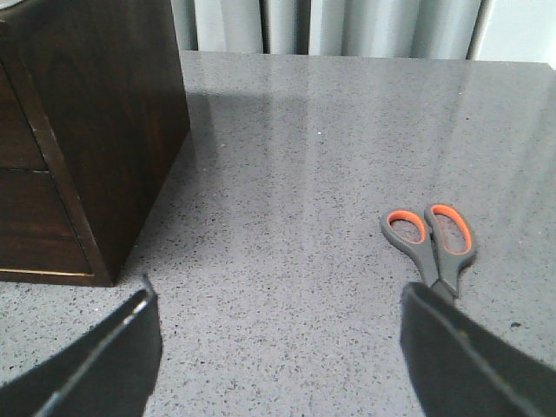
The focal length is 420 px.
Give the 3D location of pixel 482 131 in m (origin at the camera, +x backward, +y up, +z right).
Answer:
(-0.522, 0.083, 0.245)

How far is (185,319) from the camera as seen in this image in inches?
12.52

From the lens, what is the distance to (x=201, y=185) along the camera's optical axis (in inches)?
17.37

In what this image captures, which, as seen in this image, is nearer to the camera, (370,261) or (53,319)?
(53,319)

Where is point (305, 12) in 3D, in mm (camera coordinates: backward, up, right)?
(-688, 300, 39)

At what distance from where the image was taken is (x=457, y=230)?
0.390 m

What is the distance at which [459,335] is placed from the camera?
0.085 metres

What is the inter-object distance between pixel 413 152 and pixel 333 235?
171 millimetres

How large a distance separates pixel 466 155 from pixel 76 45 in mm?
403

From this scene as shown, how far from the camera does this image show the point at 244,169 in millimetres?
463

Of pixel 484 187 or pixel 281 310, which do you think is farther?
pixel 484 187

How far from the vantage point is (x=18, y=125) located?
0.244m

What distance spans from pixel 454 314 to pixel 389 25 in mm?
668

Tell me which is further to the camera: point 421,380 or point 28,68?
point 28,68

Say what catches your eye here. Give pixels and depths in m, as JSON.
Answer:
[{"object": "counter", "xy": [330, 156], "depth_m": 0.483}]

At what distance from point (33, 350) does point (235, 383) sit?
14.5cm

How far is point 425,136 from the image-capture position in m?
0.514

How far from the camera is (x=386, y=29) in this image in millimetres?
681
